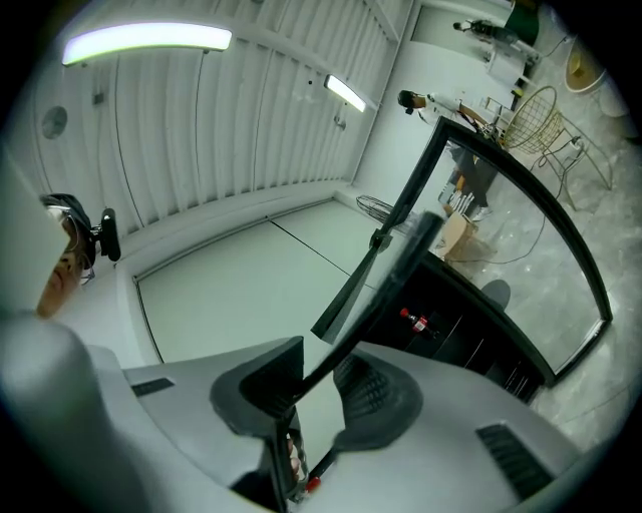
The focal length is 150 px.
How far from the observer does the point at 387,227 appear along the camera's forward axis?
357mm

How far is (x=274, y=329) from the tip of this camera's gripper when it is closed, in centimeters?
107.2

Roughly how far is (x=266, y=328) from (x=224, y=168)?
5.618 feet

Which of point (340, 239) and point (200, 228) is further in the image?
point (340, 239)

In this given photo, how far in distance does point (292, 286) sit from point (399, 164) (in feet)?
10.729

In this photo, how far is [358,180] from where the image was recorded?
337.5 centimetres

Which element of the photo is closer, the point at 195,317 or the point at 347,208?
the point at 195,317

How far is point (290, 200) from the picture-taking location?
7.238 feet

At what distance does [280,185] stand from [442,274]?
244.6cm

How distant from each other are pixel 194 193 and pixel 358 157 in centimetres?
327.4

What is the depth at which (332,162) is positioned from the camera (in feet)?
9.238

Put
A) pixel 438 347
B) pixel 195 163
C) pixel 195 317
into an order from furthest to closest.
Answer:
pixel 195 163, pixel 195 317, pixel 438 347

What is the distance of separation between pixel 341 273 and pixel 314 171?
208.8 cm

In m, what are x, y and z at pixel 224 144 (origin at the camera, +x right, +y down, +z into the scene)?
(-1.021, -1.215, 1.214)

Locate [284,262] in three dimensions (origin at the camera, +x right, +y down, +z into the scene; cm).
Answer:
(-37.3, 2.4, 151.8)

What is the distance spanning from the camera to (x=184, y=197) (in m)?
1.210

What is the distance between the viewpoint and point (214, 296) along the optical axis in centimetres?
107.6

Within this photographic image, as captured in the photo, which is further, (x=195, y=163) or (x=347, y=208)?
(x=347, y=208)

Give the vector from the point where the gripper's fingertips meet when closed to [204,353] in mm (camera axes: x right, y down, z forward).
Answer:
(-773, 572, 662)

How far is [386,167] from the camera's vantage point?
2889 millimetres

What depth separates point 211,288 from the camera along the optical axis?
1115 millimetres

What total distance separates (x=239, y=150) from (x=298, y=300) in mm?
1753

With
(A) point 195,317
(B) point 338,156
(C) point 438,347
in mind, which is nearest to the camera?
(C) point 438,347

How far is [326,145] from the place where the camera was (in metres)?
2.383

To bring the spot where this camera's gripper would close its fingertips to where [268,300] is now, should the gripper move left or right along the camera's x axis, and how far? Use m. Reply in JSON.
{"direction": "left", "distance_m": 0.422}

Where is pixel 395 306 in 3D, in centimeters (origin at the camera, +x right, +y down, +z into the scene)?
(26.0, 16.2, 48.7)

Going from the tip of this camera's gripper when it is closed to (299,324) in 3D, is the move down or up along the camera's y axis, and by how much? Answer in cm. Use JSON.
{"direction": "down", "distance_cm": 43.6}
